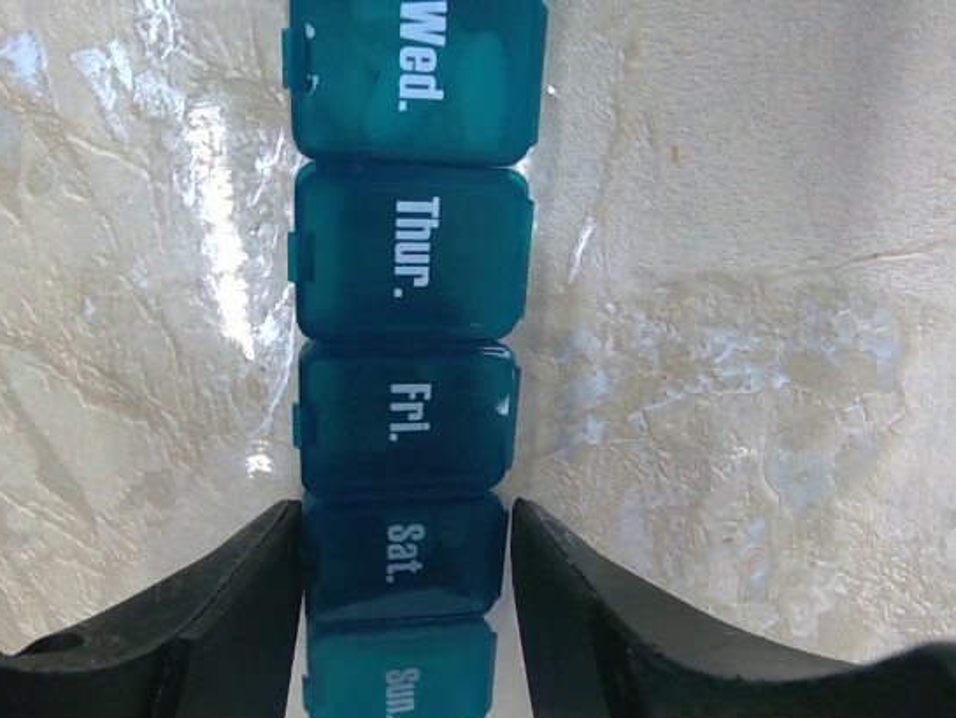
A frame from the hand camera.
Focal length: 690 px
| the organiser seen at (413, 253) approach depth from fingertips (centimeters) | 1.3 |
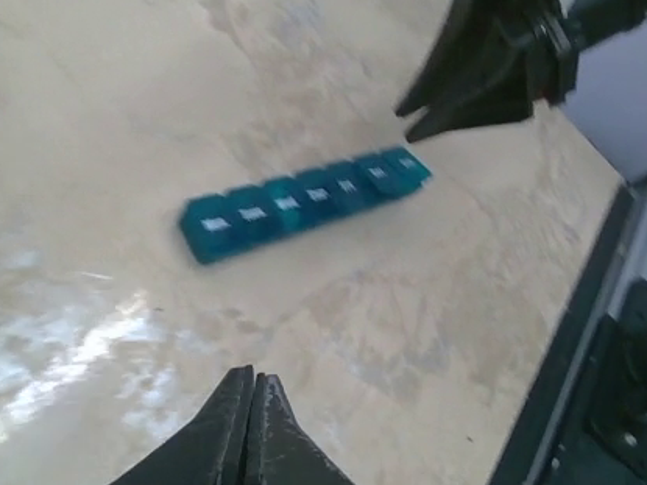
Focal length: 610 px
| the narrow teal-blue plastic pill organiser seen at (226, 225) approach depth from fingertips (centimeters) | 19.6 |
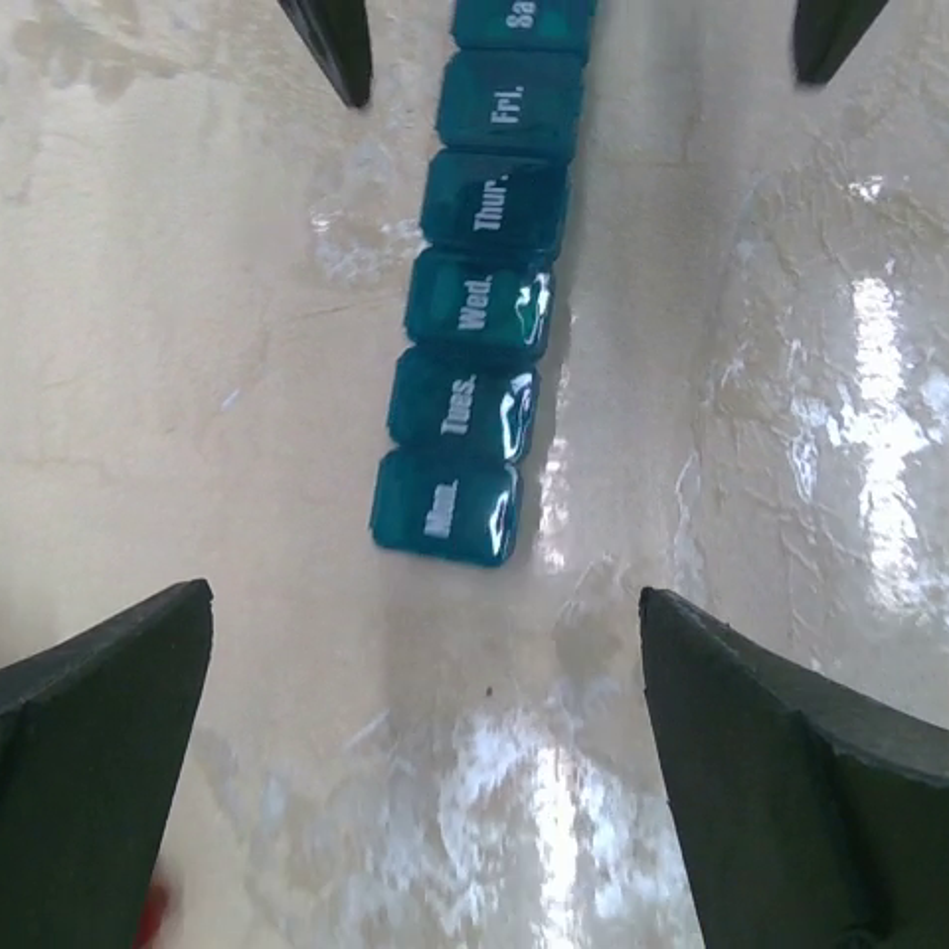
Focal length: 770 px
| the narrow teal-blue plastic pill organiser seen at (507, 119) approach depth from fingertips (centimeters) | 13.5 |
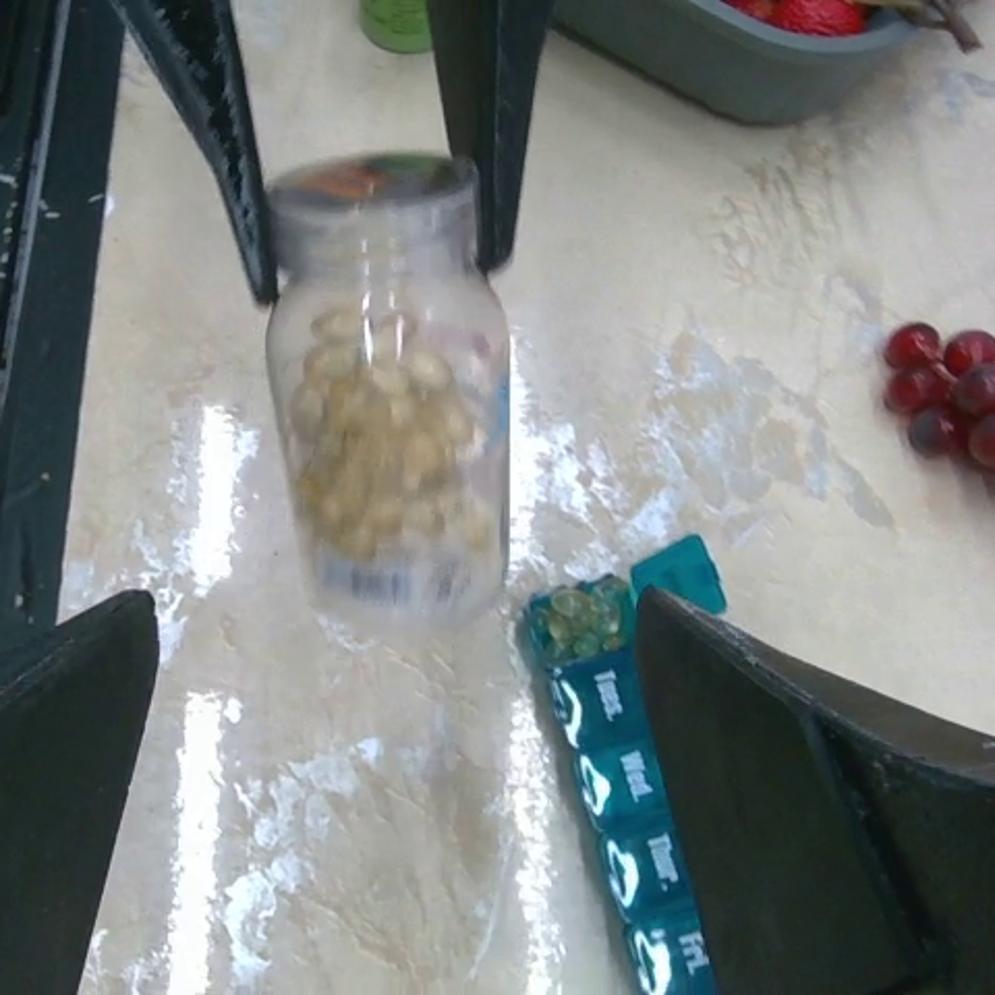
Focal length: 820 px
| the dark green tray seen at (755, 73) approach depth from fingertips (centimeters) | 29.3 |
